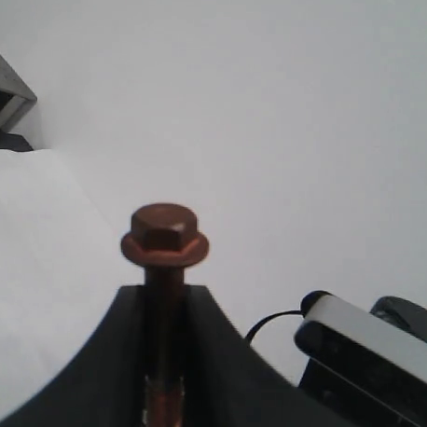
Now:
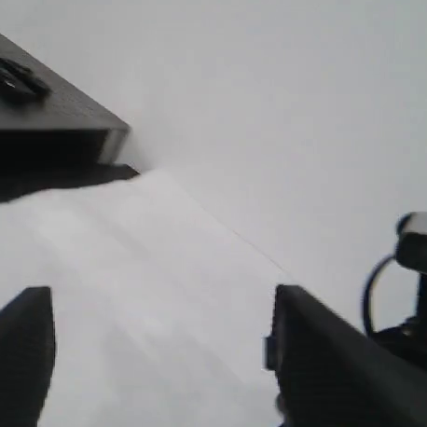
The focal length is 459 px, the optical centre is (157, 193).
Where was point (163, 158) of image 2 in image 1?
[63, 141]
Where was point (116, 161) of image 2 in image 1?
[11, 130]
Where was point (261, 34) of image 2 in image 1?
[190, 49]
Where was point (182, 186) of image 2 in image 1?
[75, 175]
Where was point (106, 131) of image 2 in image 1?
[10, 97]
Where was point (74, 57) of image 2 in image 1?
out of view
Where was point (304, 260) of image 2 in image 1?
hidden
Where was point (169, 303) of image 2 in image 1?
[26, 291]
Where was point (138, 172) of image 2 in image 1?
[32, 149]
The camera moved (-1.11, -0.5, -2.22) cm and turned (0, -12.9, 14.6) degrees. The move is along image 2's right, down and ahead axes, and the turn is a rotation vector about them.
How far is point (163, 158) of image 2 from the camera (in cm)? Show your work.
Match in image 1: (63, 141)
Lens distortion: small
With the camera's turn undone = (63, 141) rotated by (0, 12.9, -14.6) degrees = (157, 154)
Parallax in x = 157 - 163 = -6 px, too small to triangulate
Estimated depth ≈ 84.3 cm
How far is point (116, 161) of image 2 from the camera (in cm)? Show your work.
Match in image 1: (11, 130)
Lens distortion: small
With the camera's turn undone = (11, 130) rotated by (0, 12.9, -14.6) degrees = (107, 157)
Parallax in x = 107 - 116 = -9 px, too small to triangulate
Estimated depth ≈ 88.5 cm
